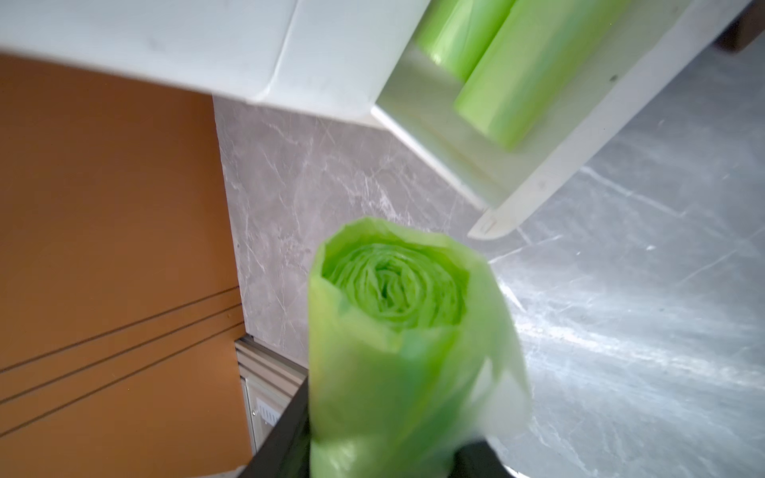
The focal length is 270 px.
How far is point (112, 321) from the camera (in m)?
0.402
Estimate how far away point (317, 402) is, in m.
0.071
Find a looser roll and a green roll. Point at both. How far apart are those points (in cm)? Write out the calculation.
Looser roll: at (458, 27), depth ≈ 16.2 cm
Green roll: at (551, 34), depth ≈ 14.2 cm
Offset across the image ≈ 4.7 cm
Depth offset = 16.2 − 14.2 = 2.0 cm
Distance = √(offset across the image² + depth offset²) = √(4.7² + 2.0²) = 5.1 cm
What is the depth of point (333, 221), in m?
0.326
